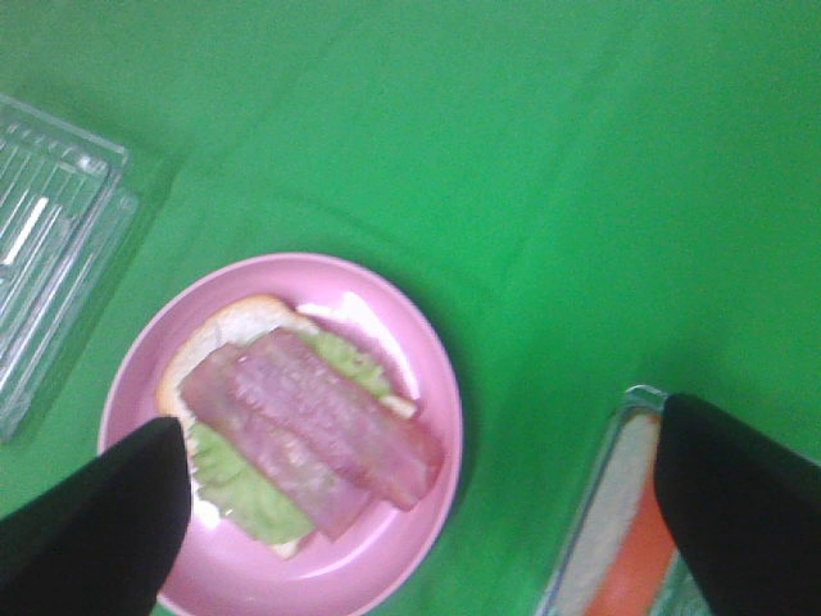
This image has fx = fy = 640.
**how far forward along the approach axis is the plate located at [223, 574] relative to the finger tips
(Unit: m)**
about 0.187 m

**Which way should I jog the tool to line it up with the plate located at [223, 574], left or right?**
left

